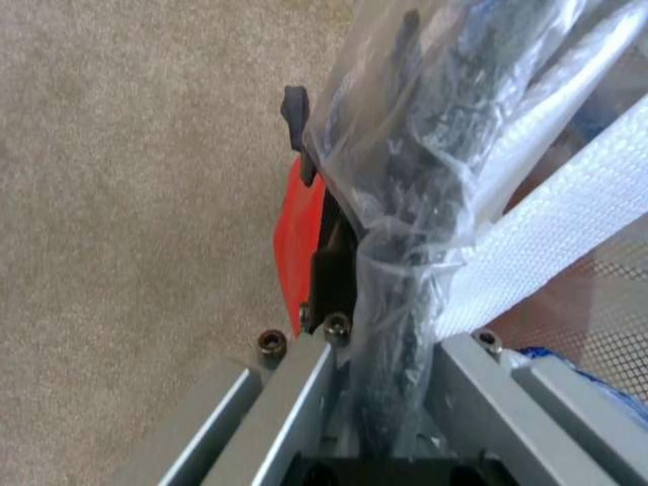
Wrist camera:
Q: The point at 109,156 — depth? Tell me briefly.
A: It's 0.375 m away.
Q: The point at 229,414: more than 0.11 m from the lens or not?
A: no
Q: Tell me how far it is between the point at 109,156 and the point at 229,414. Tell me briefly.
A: Best guess: 0.388 m.
